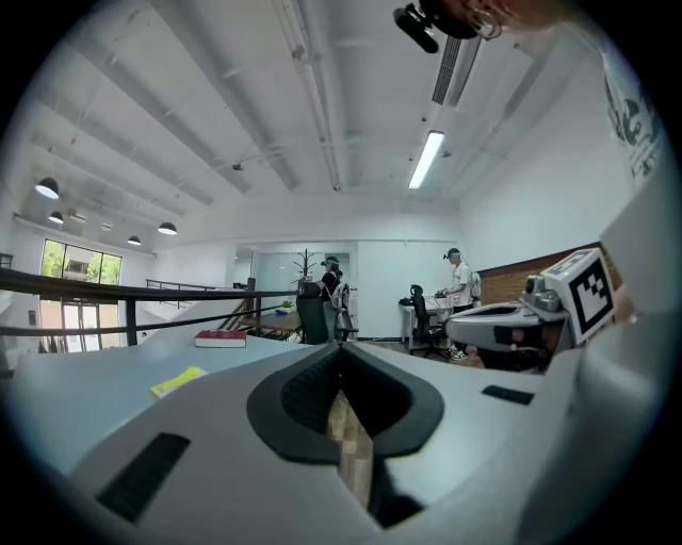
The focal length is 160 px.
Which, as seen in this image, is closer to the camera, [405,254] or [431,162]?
[431,162]

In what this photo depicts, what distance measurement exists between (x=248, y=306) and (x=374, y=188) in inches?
146.59

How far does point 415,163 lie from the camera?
2.334 meters

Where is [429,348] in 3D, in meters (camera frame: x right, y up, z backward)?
(1.384, -1.238, -2.141)

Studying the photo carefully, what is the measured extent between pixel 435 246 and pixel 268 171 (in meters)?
3.768

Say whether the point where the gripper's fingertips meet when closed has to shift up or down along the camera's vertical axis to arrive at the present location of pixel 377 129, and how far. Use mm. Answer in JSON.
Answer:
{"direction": "up", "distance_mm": 2060}

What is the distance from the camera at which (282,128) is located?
195.6 cm

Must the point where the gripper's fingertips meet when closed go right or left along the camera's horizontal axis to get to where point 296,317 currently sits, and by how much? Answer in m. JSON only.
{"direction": "left", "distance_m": 0.490}

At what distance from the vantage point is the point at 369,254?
314.4cm

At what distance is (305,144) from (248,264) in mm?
3481

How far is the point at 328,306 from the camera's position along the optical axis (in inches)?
82.40

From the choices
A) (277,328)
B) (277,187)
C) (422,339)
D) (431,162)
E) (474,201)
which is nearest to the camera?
(277,328)

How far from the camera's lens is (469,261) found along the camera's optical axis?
2.737 m

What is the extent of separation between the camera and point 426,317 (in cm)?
210.4

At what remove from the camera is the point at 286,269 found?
4.384 meters

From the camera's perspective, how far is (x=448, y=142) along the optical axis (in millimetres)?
1739

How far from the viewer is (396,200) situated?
319.2cm

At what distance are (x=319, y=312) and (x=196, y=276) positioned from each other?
394.5 centimetres

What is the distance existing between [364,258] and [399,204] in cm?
137.4

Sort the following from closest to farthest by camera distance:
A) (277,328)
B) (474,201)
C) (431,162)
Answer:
1. (277,328)
2. (431,162)
3. (474,201)

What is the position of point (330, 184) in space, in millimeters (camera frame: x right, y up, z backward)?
(-193, 1816, -3260)

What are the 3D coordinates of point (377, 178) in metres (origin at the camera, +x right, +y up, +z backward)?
(0.734, 1.749, -2.846)

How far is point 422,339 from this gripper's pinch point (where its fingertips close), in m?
2.534

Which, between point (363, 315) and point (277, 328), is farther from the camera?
point (363, 315)

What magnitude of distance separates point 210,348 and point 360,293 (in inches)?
104.94

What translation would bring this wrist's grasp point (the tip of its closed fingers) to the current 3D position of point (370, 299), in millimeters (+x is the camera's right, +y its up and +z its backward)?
(581, -554, -2943)
